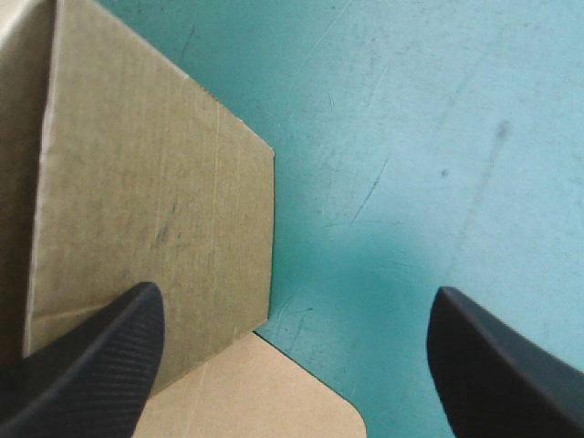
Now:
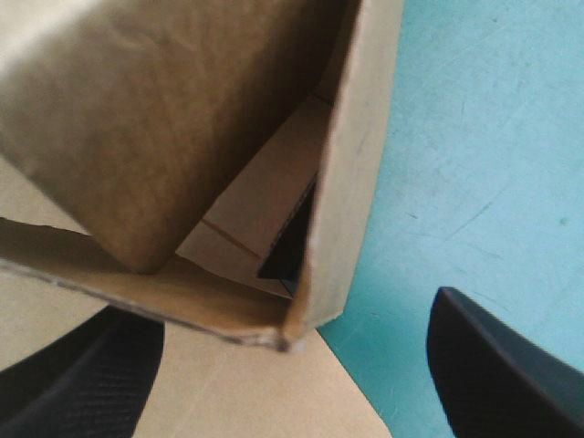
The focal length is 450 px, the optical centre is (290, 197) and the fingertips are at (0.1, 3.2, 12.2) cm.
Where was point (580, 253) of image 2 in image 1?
[467, 195]
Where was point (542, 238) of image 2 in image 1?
[431, 194]
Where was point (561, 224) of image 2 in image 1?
[444, 176]
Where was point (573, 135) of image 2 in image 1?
[431, 91]
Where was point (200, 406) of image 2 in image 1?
out of view
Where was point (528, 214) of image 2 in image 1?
[413, 177]
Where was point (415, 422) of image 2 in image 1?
[376, 391]
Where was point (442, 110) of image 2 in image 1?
[313, 108]
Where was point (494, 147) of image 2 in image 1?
[366, 126]
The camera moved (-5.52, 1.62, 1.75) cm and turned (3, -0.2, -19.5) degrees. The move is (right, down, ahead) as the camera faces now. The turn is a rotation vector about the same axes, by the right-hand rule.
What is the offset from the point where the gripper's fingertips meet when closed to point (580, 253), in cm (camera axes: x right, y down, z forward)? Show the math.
Same point in image 1: (467, 195)
Lens distortion: small
Without the rotation = (467, 195) rotated by (-3, 0.2, 19.5) degrees = (456, 278)
Parallax in x = 456 - 580 = -124 px
Pixels from centre = 456 - 290 = 166 px
Depth = (focal length * move right - pixels from centre * move ahead) / parallax = (450 * (-5.52) - 166 * 1.75) / (-124) = (-2484 - 290.5) / (-124) = -2774.5 / (-124) = 22.4 cm
Right of the camera: about 14.3 cm
Down from the camera: about 2.7 cm
Offset = (right, down, depth) - fingertips = (14.3, 2.7, 22.4) - (0.1, 3.2, 12.2) = (14.2, -0.5, 10.2) cm
Would the fingertips close on that exact spot? no
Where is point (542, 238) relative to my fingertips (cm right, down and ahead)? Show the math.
Same point in image 1: (431, 194)
Lens distortion: small
Without the rotation = (431, 194) rotated by (-3, 0.2, 19.5) degrees = (422, 265)
Parallax in x = 422 - 542 = -120 px
Pixels from centre = 422 - 290 = 132 px
Depth = (focal length * move right - pixels from centre * move ahead) / parallax = (450 * (-5.52) - 132 * 1.75) / (-120) = (-2484 - 231) / (-120) = -2715 / (-120) = 22.6 cm
Right of the camera: about 12.5 cm
Down from the camera: about 2.0 cm
Offset = (right, down, depth) - fingertips = (12.5, 2.0, 22.6) - (0.1, 3.2, 12.2) = (12.4, -1.2, 10.4) cm
Would the fingertips close on that exact spot? no
